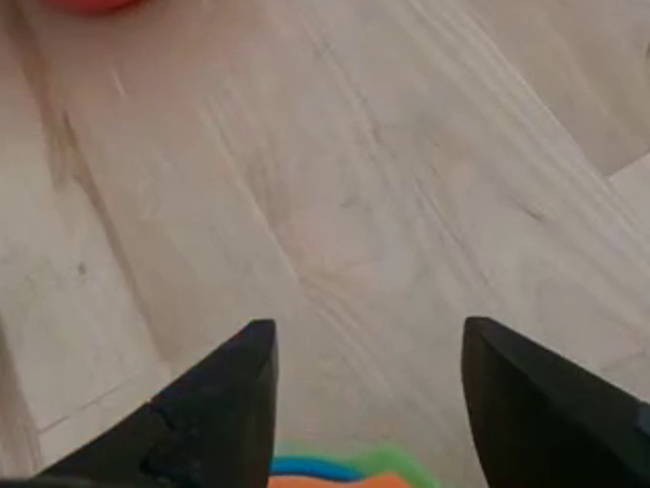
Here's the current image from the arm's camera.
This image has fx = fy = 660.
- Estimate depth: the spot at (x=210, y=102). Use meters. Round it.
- 0.23 m, roughly.
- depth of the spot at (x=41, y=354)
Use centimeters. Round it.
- The spot at (x=41, y=354) sits about 21 cm away.
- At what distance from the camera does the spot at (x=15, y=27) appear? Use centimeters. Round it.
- Close to 25 cm.
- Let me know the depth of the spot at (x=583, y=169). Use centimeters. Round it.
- It's roughly 20 cm from the lens.
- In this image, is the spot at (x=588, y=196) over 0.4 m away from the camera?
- no
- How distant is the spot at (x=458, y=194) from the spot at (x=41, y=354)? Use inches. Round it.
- About 6 in apart.
